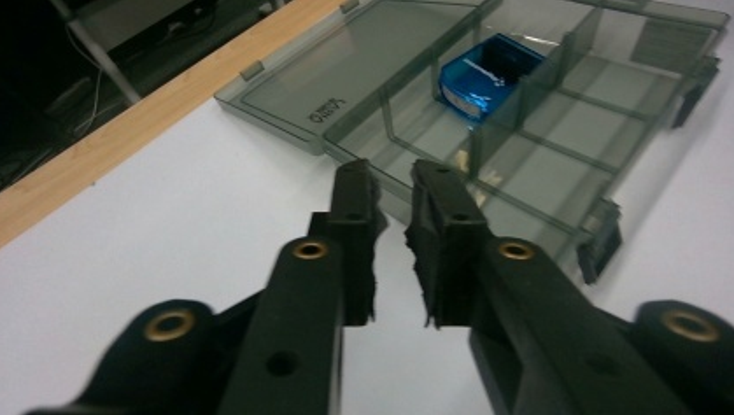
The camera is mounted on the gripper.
Quick one: depth of the point at 282,158? 10.3 inches or so.
nearer the camera? the point at 584,274 or the point at 421,111 Looks like the point at 584,274.
Guess how far the point at 349,386 is from the lens. I'd estimate 6.6 inches.
